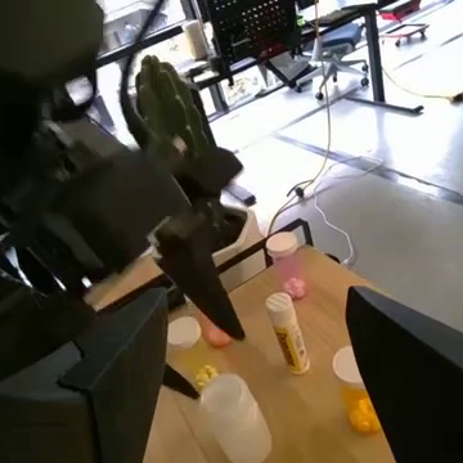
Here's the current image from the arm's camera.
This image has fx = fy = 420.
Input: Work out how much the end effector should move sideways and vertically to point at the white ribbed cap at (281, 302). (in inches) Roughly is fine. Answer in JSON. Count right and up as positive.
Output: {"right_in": 1, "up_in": -4}
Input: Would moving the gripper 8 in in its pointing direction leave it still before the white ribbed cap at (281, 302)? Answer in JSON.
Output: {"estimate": false}
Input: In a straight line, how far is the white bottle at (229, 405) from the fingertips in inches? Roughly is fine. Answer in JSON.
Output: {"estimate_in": 7}
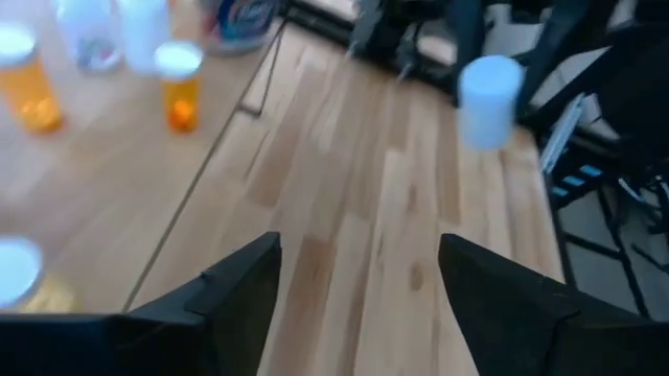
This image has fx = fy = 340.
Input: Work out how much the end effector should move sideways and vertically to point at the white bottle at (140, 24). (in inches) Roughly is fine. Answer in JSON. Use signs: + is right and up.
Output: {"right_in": -6, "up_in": 3}
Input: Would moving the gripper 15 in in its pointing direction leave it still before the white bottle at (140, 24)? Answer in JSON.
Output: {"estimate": false}
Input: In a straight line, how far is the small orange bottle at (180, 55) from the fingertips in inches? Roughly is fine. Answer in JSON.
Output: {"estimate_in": 7}
